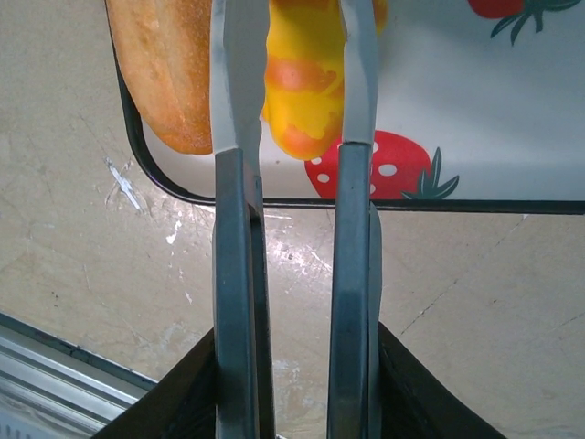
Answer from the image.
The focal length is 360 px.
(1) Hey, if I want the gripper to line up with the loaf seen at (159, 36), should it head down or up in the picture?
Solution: Up.
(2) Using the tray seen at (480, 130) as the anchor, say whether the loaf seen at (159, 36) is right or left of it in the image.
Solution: Left.
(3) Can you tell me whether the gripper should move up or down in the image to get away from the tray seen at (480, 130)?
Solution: Down.
